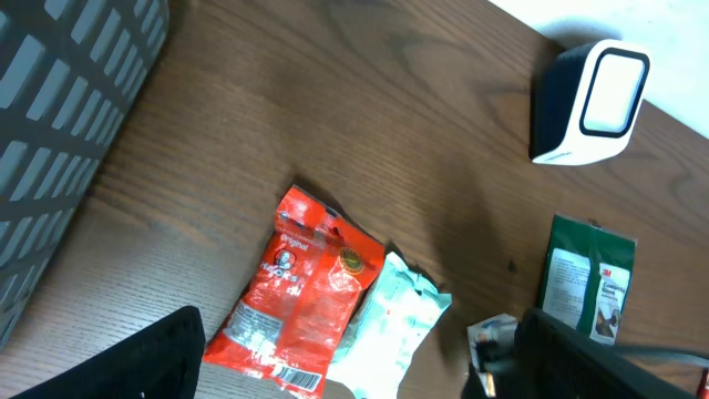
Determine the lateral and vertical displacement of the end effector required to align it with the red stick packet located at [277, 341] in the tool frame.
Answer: Left: 6.5 centimeters, down: 16.4 centimeters.
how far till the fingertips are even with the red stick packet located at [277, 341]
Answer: 14.4 centimeters.
